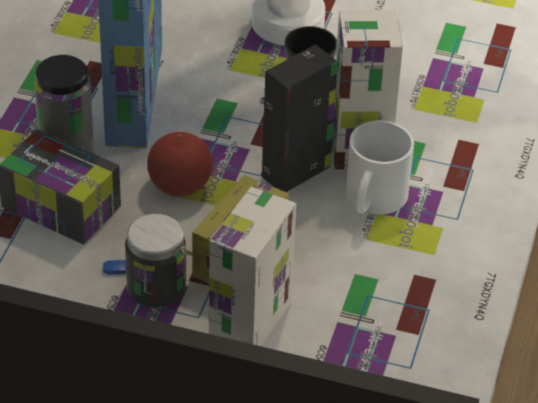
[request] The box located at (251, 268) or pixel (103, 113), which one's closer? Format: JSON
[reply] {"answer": "box located at (251, 268)"}
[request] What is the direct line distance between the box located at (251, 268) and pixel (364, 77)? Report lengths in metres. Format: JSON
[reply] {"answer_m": 0.35}
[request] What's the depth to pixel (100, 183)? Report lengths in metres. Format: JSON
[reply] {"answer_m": 2.21}
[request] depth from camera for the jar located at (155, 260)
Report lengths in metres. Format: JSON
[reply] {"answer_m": 2.11}
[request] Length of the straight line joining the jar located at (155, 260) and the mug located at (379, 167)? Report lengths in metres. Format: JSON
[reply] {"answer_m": 0.31}
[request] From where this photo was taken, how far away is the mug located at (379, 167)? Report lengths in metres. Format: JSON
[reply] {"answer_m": 2.23}
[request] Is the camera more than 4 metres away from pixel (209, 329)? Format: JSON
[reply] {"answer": false}
